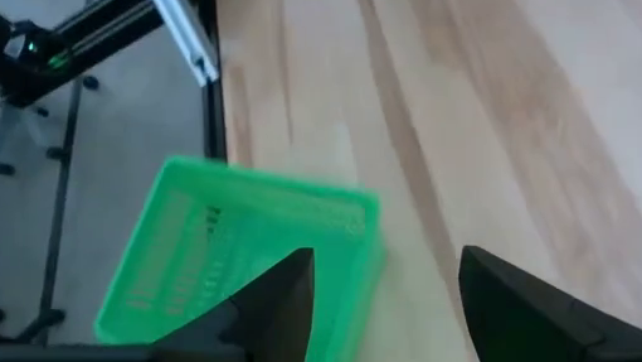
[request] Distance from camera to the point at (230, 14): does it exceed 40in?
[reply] no
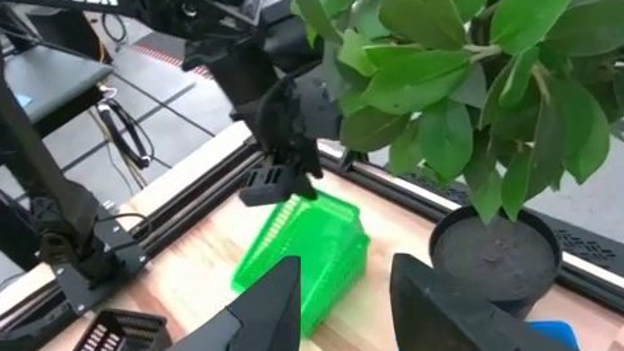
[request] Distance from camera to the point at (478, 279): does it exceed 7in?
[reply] yes
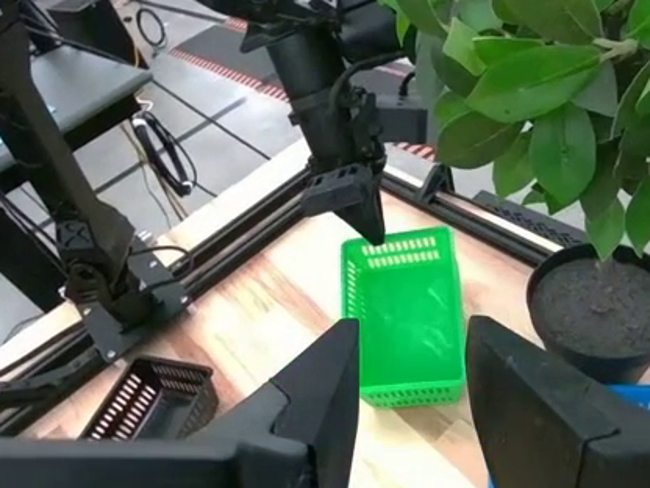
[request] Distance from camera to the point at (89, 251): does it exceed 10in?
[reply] yes
